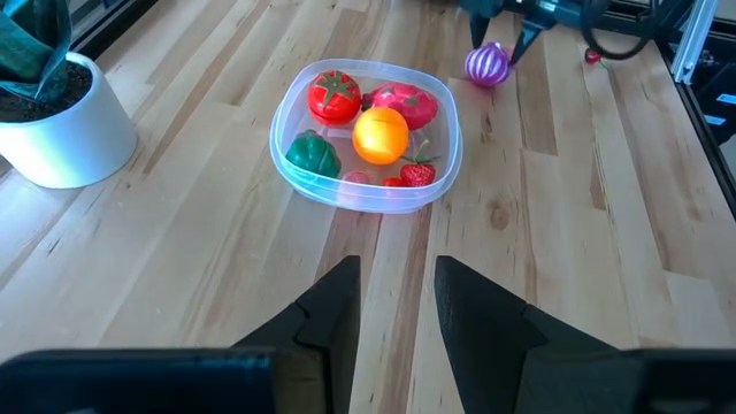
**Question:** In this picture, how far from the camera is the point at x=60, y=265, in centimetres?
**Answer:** ~28.2 cm

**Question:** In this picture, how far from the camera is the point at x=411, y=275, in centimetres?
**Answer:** ~30.5 cm

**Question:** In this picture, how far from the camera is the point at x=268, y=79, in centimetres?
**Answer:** ~42.1 cm

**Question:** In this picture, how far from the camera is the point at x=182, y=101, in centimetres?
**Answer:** ~38.8 cm

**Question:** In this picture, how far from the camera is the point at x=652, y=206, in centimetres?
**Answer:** ~36.6 cm

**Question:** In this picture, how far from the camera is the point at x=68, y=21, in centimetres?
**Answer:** ~24.5 cm

